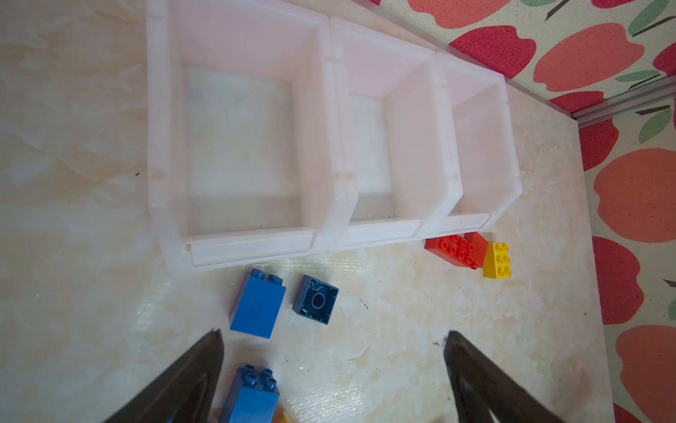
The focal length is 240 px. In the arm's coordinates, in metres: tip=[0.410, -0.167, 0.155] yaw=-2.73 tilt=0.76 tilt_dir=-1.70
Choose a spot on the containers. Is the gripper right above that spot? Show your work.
Containers: at (337, 147)
Spot straight below the gripper: (275, 296)
Error right in the picture ≈ 0.031 m
Error up in the picture ≈ 0.104 m
Picture right, in the arm's axes = (cos(yaw), sin(yaw)) = (cos(-2.73), sin(-2.73)) = (-0.916, -0.400)
Picture up, in the arm's axes = (-sin(yaw), cos(yaw)) = (0.400, -0.916)
Move = error right × picture right + error up × picture up = 0.031 × (-0.916, -0.400) + 0.104 × (0.400, -0.916) = (0.013, -0.108) m
New position = tip + move = (0.410, -0.167) + (0.013, -0.108) = (0.423, -0.275) m
Distance to move = √(0.013² + (-0.108)²) = 0.109 m
Lined up (within 0.02 m)? 0.109 ≥ 0.02, so no
